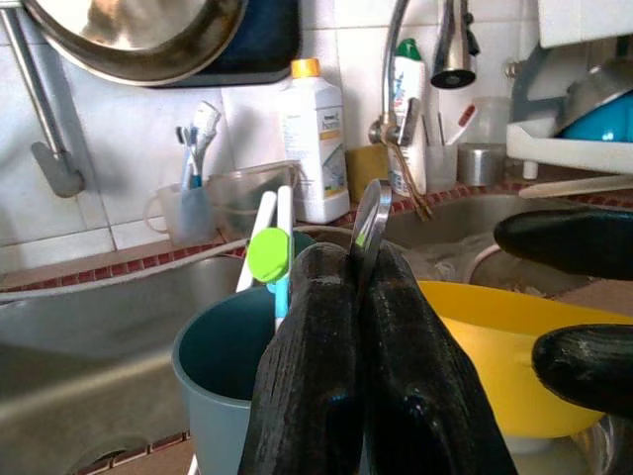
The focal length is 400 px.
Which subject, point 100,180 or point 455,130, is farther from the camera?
point 455,130

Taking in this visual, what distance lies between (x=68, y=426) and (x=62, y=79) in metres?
0.43

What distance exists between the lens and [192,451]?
0.23 meters

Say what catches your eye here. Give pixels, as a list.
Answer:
- spoon (369, 226)

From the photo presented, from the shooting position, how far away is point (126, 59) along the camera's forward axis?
48.1cm

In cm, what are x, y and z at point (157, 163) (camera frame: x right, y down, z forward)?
(-23.4, -10.5, 58.0)

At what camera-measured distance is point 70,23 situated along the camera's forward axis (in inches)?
17.74

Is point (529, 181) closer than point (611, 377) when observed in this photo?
No

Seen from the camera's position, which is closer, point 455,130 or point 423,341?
point 423,341

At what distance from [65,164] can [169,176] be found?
13.5 cm

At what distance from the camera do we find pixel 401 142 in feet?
2.09

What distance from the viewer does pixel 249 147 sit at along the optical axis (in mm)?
627

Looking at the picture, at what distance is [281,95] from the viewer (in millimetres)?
569

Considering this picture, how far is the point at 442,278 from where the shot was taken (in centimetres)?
60.3

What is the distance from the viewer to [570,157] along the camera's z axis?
2.000ft

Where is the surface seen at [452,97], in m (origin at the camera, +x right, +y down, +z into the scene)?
(0.252, -0.258, 0.739)

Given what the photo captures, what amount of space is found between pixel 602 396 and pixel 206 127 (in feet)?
1.64

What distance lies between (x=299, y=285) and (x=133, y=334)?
539mm
